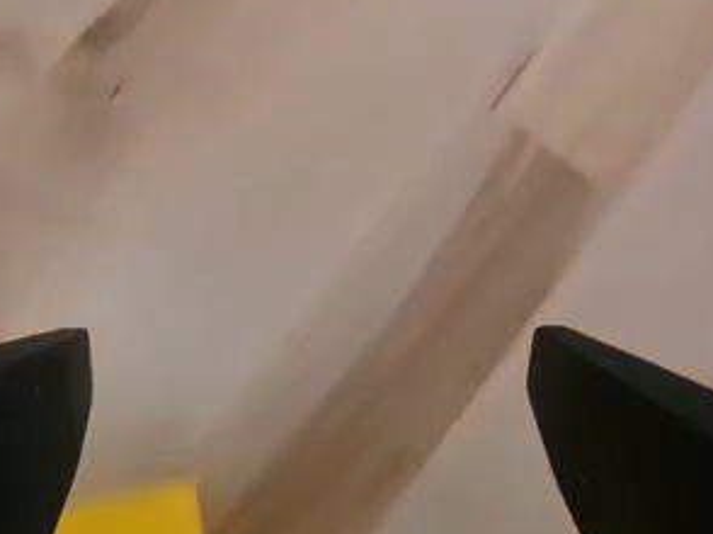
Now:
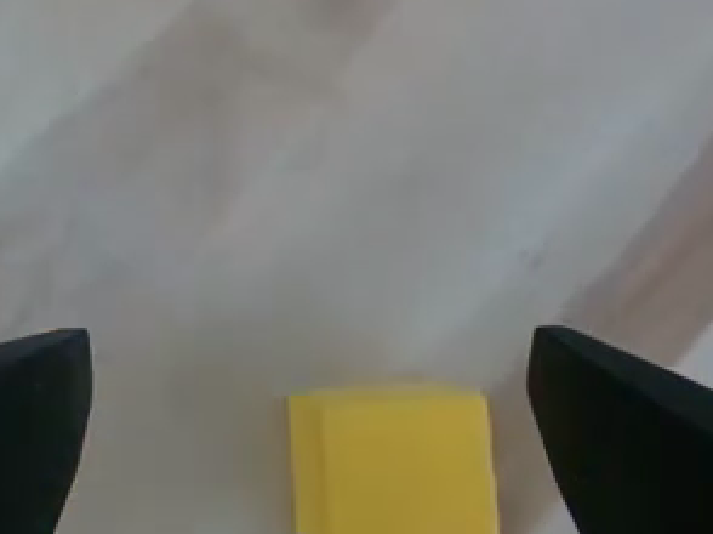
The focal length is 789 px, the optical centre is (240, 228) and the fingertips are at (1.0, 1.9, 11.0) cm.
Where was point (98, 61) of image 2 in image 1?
out of view
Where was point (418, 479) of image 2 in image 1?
out of view
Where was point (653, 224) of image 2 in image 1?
[414, 293]
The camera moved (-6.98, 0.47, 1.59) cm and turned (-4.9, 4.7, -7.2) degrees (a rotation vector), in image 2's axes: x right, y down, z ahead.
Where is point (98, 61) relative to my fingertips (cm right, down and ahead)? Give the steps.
Match in image 1: out of view, so can't triangulate
Estimated depth ≈ 16.4 cm
Right of the camera = (x - centre x) · depth / focal length = (98 - 240) · 16.4 / 789 = -3.0 cm
Down from the camera = (y - centre y) · depth / focal length = (61 - 228) · 16.4 / 789 = -3.5 cm
Offset = (right, down, depth) - fingertips = (-3.0, -3.5, 16.4) - (1.0, 1.9, 11.0) = (-4.0, -5.4, 5.4) cm
Would closing now pinch that exact spot? no
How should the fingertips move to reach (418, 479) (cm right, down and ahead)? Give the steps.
Match in image 1: out of view, so can't triangulate
Estimated depth ≈ 13.8 cm
Right of the camera = (x - centre x) · depth / focal length = (418 - 240) · 13.8 / 789 = 3.1 cm
Down from the camera = (y - centre y) · depth / focal length = (479 - 228) · 13.8 / 789 = 4.4 cm
Offset = (right, down, depth) - fingertips = (3.1, 4.4, 13.8) - (1.0, 1.9, 11.0) = (2.1, 2.5, 2.8) cm
Would closing now pinch that exact spot? no
